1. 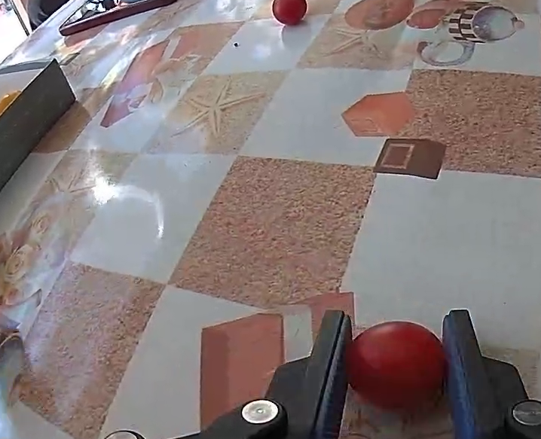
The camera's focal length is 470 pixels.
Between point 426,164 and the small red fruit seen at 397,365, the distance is 8.7 centimetres.
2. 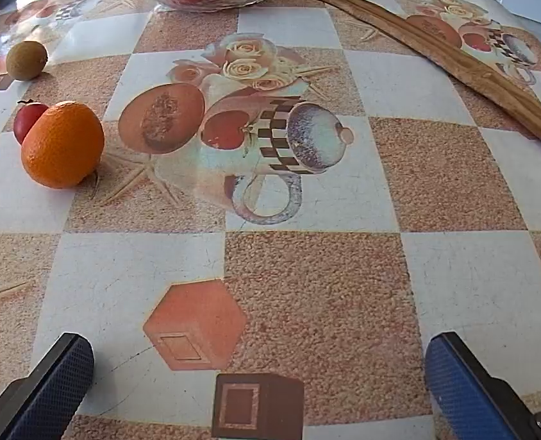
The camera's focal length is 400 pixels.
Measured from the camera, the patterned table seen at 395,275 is 13.0 centimetres away.
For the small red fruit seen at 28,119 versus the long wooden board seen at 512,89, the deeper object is the long wooden board.
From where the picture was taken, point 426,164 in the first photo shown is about 16.3 centimetres away.
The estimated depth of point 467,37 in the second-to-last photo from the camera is 21.0 centimetres.
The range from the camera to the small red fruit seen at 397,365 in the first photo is 10.2 centimetres.
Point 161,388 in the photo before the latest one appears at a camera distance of 14.1 centimetres.
